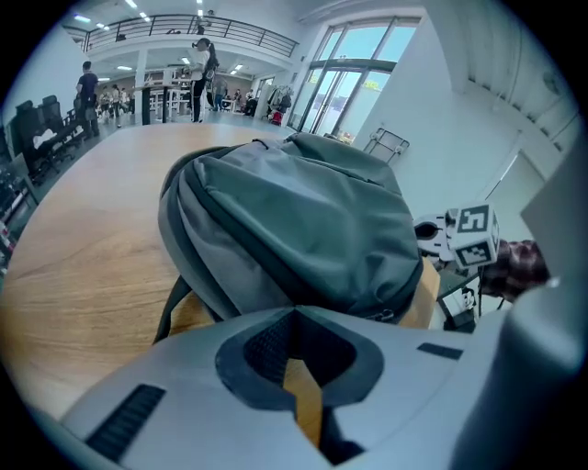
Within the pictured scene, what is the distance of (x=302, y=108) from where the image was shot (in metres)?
3.805

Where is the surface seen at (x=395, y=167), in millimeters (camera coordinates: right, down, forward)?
(1749, -1171, 1890)

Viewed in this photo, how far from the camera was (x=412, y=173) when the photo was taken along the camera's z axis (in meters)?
1.690

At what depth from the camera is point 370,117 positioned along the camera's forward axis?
6.535 feet

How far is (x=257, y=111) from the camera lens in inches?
181.36

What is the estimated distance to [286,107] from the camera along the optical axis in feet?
13.132

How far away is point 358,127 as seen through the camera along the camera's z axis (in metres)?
2.515

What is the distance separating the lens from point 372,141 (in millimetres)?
2056

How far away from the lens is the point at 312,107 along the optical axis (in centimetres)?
349.0

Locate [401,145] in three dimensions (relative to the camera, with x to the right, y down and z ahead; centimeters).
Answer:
(179.7, -149.5, 167.6)

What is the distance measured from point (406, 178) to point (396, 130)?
88.6 cm

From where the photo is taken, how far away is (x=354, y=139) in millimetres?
2591

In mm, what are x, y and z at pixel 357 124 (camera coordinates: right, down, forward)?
(1516, -2606, 2518)
